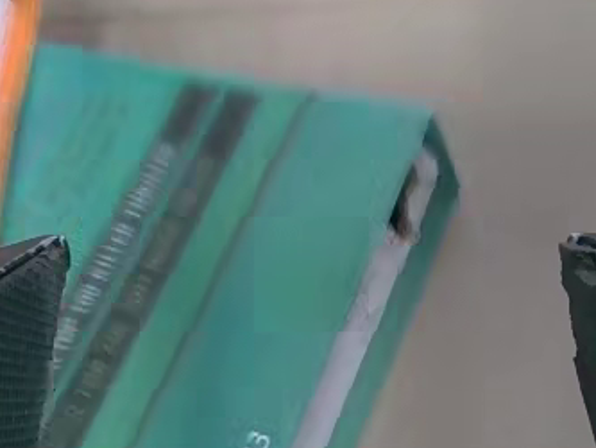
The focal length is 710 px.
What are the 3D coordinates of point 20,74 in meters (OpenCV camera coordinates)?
(-0.075, -0.040, 0.183)

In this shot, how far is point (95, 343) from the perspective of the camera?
6.01 inches

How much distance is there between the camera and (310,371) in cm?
13.6

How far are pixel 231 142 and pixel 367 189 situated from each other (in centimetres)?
3.4

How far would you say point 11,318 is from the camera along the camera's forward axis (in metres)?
0.079

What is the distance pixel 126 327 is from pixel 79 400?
0.018 metres

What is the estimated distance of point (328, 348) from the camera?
0.136m

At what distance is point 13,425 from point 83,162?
104 millimetres

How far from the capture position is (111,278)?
0.518 ft

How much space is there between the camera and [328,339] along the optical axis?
5.40 inches

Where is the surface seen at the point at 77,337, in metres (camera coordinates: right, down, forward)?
(-0.049, 0.025, 0.154)

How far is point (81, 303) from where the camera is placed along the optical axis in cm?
15.8

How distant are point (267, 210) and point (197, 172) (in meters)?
0.021

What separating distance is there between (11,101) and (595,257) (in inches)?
5.78

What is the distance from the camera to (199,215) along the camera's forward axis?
156mm

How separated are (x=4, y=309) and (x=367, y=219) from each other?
0.081 meters

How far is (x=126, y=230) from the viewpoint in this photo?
0.161 meters

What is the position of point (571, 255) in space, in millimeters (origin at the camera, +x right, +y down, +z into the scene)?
(38, 4, 101)
